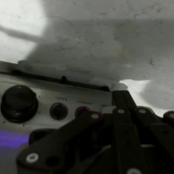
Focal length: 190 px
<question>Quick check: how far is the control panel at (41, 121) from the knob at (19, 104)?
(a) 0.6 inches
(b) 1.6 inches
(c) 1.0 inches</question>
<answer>(c) 1.0 inches</answer>
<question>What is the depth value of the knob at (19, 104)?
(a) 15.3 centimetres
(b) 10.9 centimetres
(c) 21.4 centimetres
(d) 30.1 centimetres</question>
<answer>(a) 15.3 centimetres</answer>
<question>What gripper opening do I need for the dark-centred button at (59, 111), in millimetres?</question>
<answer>17 millimetres</answer>
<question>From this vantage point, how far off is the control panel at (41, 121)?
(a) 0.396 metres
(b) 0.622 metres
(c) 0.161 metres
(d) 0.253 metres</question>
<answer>(c) 0.161 metres</answer>
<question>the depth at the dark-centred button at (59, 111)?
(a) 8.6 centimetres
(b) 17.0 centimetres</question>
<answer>(b) 17.0 centimetres</answer>
